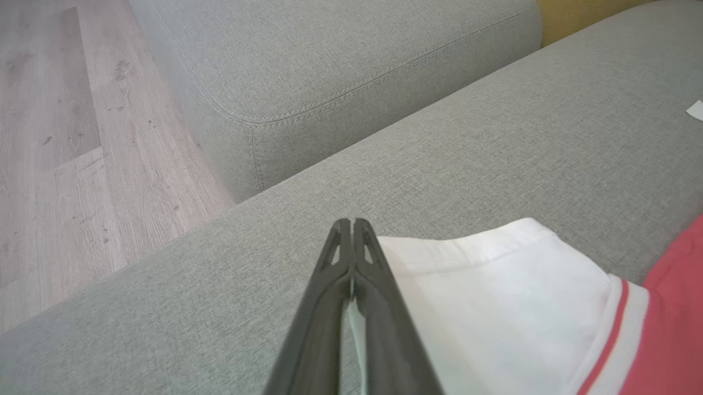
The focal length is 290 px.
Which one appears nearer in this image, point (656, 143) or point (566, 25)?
point (656, 143)

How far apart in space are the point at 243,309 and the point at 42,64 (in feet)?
5.136

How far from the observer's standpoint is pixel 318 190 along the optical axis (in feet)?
0.690

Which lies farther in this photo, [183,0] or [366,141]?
[183,0]

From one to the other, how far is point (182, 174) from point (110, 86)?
548 millimetres

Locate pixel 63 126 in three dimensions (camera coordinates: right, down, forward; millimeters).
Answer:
(-872, -216, 824)

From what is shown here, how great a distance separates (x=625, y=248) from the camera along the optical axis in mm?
153

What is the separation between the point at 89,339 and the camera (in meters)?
0.157

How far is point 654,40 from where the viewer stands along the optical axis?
29.6cm

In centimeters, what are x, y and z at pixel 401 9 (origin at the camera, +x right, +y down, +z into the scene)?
(6.5, -24.7, 37.5)

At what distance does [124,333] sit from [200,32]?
387mm

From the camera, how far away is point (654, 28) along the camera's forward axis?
319 mm

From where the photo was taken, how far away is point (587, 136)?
0.208 metres

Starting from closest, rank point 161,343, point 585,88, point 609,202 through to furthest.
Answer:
point 161,343, point 609,202, point 585,88

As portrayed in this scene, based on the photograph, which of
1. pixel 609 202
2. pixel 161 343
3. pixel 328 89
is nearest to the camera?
pixel 161 343

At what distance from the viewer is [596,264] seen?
14.9cm

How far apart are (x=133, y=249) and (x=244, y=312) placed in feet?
1.938

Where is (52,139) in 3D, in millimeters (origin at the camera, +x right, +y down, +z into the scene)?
(-876, -170, 795)

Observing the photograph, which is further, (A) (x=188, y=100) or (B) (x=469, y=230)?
(A) (x=188, y=100)

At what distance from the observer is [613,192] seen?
175mm

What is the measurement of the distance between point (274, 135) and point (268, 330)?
0.701 ft

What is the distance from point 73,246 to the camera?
59.6 centimetres

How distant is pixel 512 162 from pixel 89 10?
1.959 meters
